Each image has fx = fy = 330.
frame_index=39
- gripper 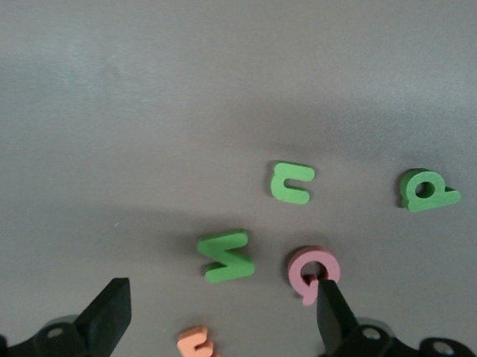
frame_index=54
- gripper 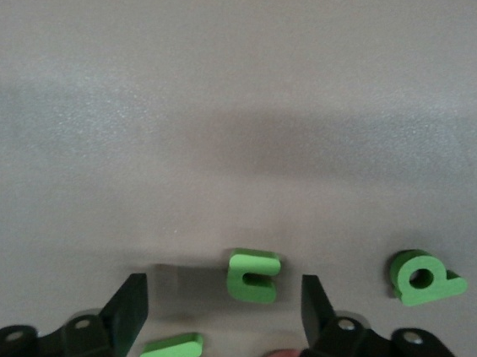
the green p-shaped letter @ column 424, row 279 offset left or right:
Right 10 cm
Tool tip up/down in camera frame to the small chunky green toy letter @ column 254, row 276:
Up
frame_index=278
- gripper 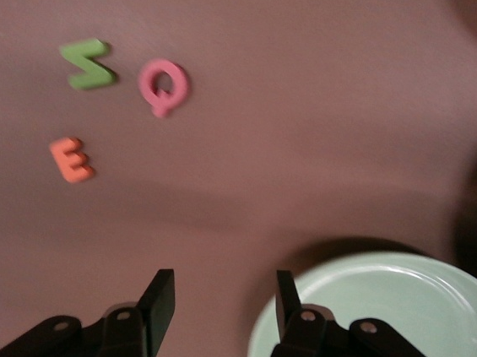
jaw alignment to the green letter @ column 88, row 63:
Left 10 cm, up 13 cm
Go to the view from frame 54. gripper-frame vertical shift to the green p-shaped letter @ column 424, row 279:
Up 1 cm
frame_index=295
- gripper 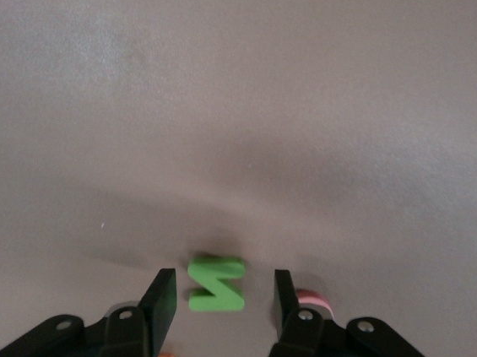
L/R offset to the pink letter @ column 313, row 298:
Right 5 cm
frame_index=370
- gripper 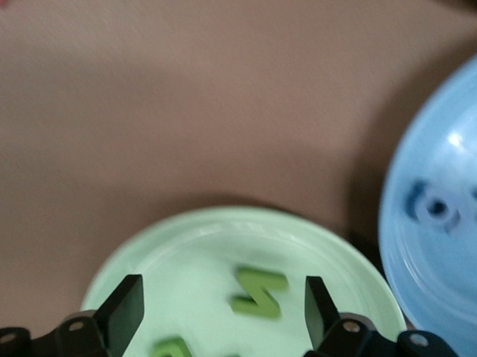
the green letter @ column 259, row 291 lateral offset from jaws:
Right 2 cm
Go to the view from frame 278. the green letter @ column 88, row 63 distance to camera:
23 cm
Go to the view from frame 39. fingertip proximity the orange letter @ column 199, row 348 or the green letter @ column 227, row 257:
The green letter
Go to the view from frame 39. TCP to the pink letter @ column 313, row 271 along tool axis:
5 cm
